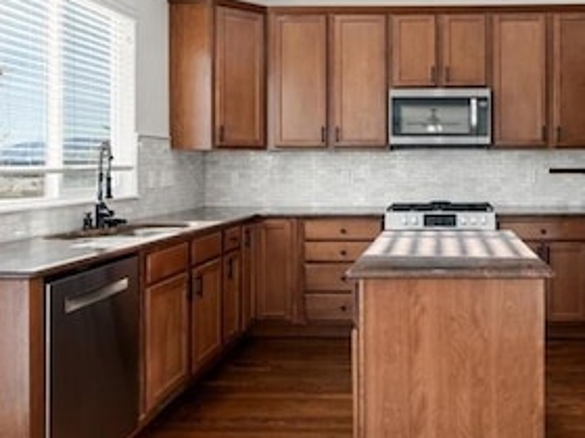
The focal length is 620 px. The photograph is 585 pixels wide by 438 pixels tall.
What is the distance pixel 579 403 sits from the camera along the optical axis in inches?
119

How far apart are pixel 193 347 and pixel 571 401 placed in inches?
80.3

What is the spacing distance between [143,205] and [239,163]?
1.07 meters

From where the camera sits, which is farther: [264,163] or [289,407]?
[264,163]

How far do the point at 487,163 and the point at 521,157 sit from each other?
0.90 feet

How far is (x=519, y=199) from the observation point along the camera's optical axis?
15.3 feet

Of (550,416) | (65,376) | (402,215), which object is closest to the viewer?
(65,376)

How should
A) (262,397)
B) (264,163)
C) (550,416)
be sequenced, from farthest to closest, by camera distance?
1. (264,163)
2. (262,397)
3. (550,416)

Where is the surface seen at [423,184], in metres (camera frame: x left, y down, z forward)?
(-1.05, -0.28, 4.84)

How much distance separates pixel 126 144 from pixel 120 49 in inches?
23.6

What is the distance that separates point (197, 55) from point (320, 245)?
1.61 metres

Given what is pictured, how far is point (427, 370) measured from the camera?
6.65 ft

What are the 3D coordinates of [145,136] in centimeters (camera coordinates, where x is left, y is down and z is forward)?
(92, -56, 435)

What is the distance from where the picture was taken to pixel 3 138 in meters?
3.15

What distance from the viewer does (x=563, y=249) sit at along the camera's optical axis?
4.11m

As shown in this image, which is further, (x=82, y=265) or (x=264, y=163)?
(x=264, y=163)

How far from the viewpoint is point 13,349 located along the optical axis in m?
2.30

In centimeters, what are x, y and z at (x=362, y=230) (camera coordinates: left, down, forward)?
(-52, 8, 447)

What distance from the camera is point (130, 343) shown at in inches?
115

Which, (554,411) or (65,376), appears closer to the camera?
(65,376)

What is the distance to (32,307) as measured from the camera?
2.30 meters

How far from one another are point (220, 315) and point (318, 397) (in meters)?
0.86

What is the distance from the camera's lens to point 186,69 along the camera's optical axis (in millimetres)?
4600
